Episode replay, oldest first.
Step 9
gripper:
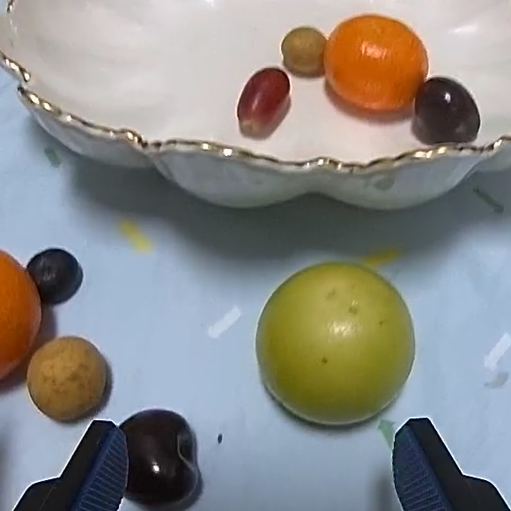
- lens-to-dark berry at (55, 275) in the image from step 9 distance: 19 cm
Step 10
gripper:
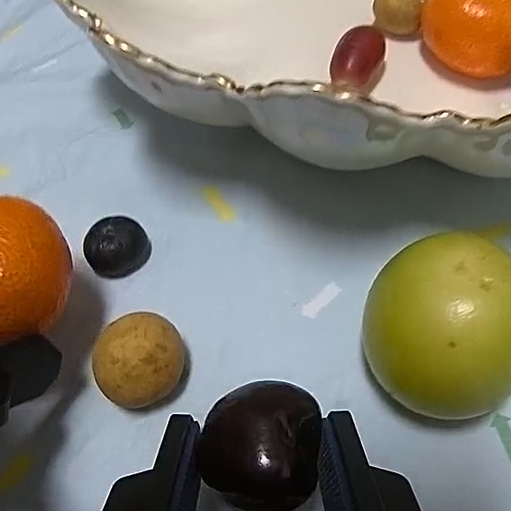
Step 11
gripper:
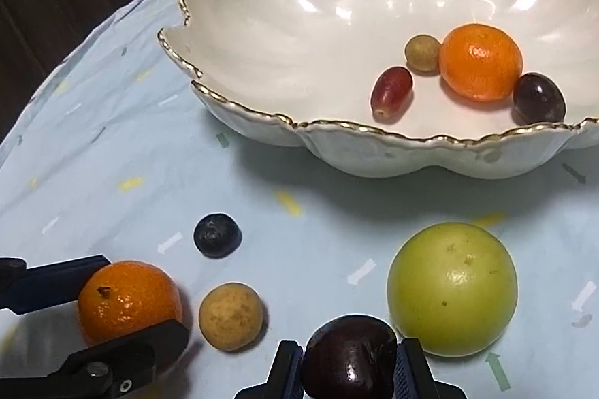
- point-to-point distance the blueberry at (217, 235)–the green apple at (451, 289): 11 cm
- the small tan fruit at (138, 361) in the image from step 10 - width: 3 cm
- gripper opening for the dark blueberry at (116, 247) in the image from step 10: 2 cm
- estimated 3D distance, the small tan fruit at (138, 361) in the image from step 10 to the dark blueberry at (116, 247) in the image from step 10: 5 cm
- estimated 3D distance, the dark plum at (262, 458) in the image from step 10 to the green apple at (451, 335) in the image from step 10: 5 cm
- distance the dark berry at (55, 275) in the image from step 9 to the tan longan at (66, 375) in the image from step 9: 5 cm
